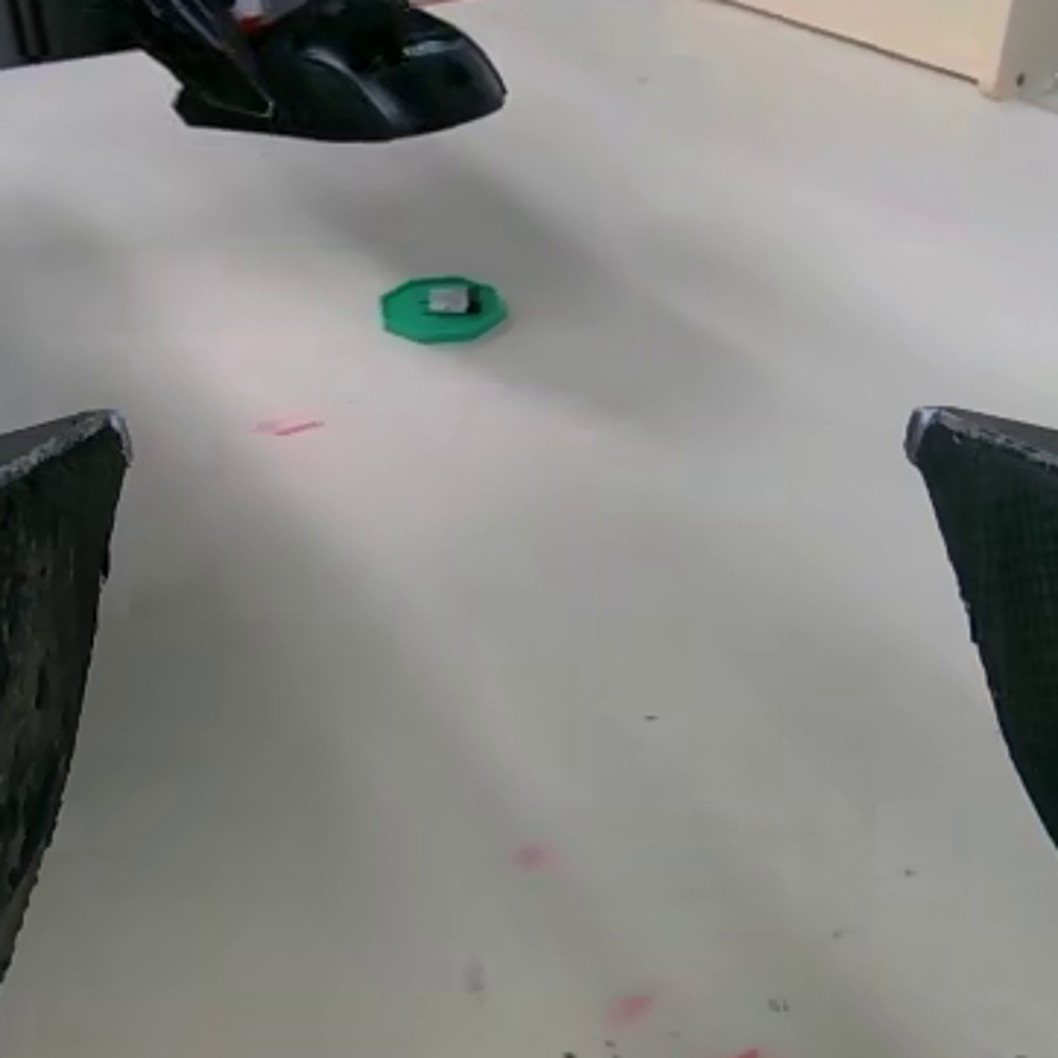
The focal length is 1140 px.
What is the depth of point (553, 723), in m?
0.25
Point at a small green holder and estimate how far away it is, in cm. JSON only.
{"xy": [413, 317], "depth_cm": 42.1}
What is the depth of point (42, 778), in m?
0.08
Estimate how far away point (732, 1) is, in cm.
79.9
